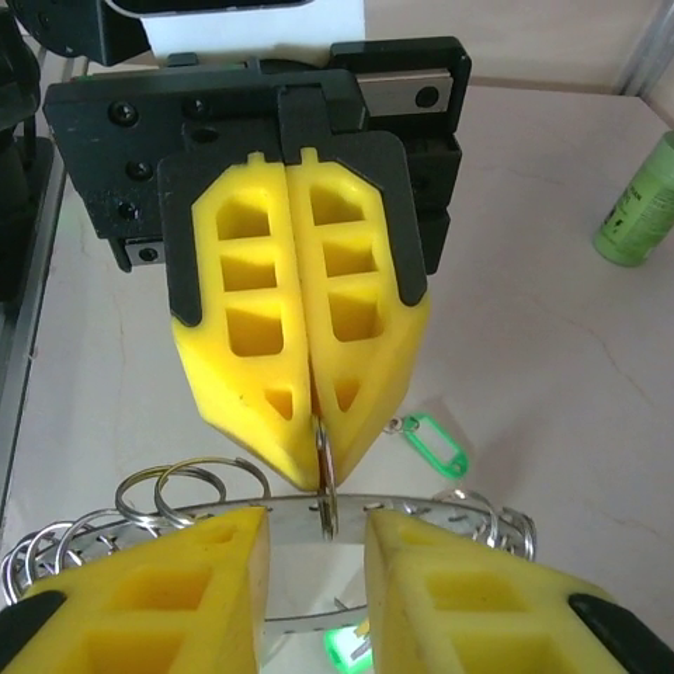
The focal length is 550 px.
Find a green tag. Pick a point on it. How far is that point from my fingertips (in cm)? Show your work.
Where the fingertips would meet: pixel (319, 534), depth ≈ 9.4 cm
Green tag: pixel (434, 447), depth ≈ 34.2 cm
Forward = object depth - fingertip depth = 34.2 - 9.4 = 24.8 cm
Right of the fingertips ≈ 7.5 cm
Down from the fingertips ≈ 3.5 cm
Distance = √(forward² + right² + down²) = √(24.8² + 7.5² + 3.5²) = 26.1 cm
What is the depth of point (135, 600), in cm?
7.0
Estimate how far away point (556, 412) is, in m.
0.376
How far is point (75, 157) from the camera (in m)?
0.131
